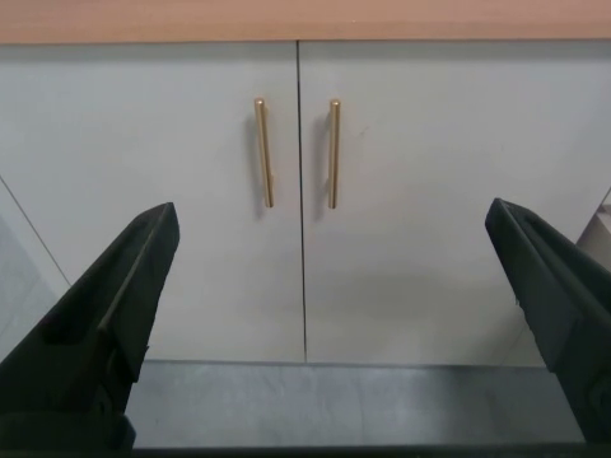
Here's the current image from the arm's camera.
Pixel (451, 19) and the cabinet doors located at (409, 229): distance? Roughly 0.285 metres
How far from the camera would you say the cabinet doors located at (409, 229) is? Roughly 0.598 metres
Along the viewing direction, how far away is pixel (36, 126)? Roughly 0.494 metres
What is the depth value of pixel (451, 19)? Roughly 0.397 metres
